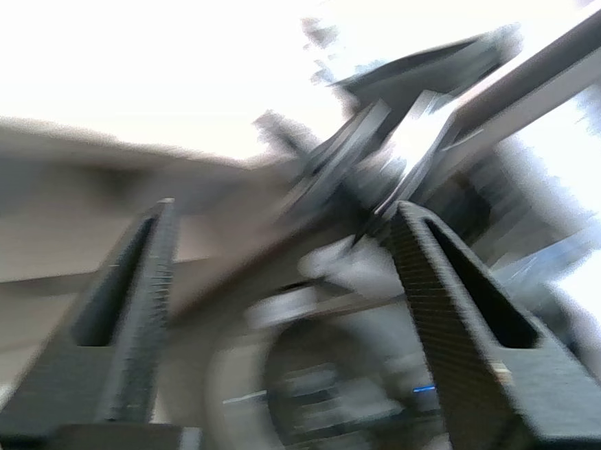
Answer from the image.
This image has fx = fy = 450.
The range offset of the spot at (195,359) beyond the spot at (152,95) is 53 cm.
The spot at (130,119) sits 48 cm from the camera.
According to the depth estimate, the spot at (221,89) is 71 cm from the camera.
